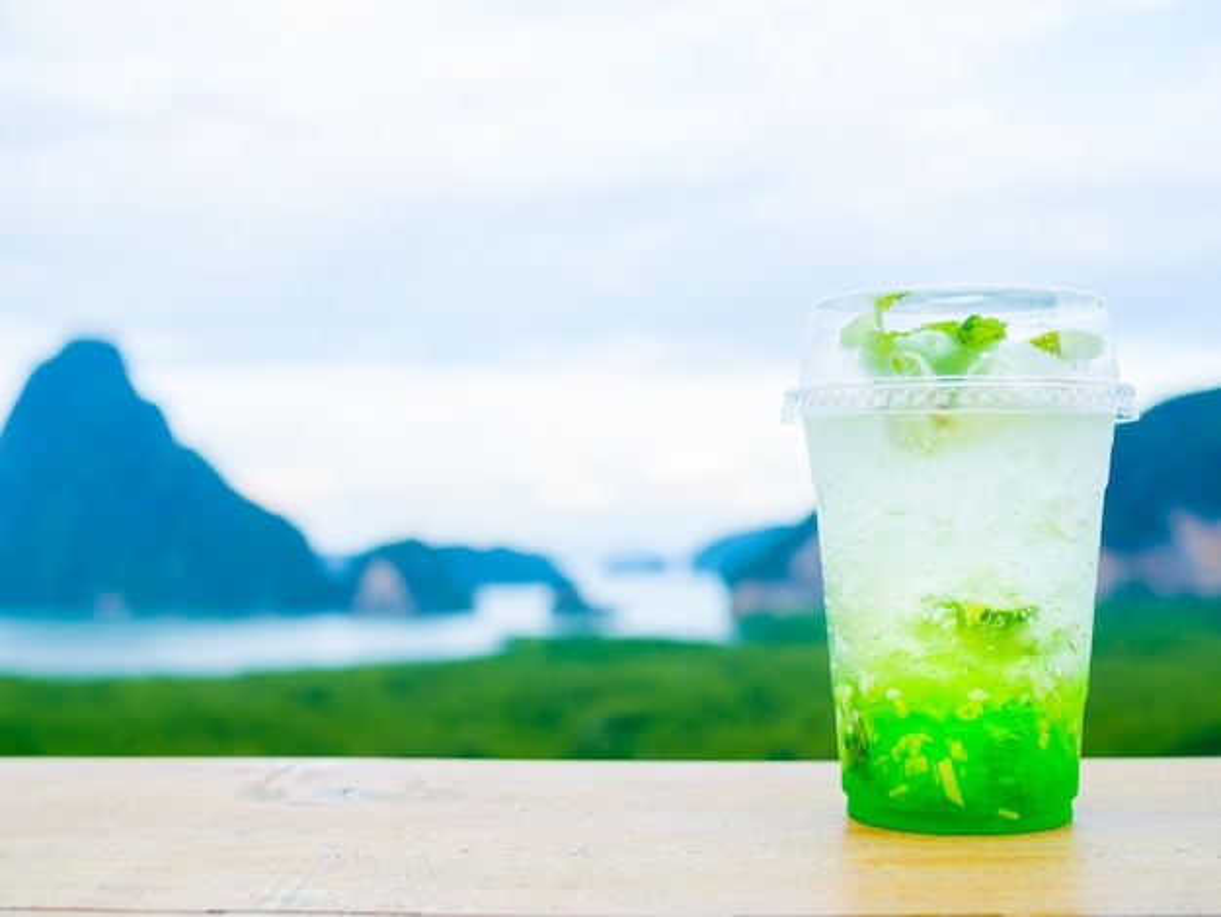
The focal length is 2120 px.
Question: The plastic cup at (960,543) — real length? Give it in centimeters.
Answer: Approximately 15.4 cm

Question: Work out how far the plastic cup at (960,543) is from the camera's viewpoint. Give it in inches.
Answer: Approximately 23.4 in

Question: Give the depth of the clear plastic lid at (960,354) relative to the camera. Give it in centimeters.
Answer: Approximately 59.3 cm

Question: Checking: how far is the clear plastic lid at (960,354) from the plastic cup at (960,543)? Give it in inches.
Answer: Approximately 2.1 in

